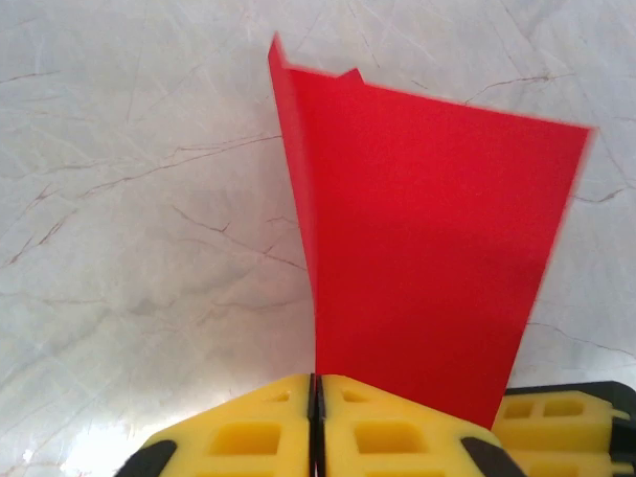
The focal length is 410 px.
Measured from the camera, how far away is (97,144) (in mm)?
114

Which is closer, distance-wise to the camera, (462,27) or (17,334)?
(17,334)

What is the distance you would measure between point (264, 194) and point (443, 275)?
0.06m

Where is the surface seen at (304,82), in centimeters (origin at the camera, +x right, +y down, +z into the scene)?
(-0.4, -4.8, 12.6)

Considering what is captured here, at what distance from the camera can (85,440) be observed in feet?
0.38

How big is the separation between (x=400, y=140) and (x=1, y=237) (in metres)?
0.12

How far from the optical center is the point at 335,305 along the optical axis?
0.12 metres

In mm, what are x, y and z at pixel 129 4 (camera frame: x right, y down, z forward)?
(-54, -67, 115)

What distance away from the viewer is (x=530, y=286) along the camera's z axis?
139 mm

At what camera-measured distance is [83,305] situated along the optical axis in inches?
4.52

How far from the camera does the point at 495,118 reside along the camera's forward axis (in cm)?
13.7

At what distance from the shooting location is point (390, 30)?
0.448ft

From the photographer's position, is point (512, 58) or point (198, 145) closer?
point (198, 145)

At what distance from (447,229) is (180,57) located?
0.10 metres

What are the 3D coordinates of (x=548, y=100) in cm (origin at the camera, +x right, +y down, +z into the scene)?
(8.6, -5.2, 15.4)

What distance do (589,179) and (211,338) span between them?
15.2cm

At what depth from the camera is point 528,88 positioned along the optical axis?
0.15 m

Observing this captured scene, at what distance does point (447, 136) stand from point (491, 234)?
34 mm

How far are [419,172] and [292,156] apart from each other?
0.129 ft

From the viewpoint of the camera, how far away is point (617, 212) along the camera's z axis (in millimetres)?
164
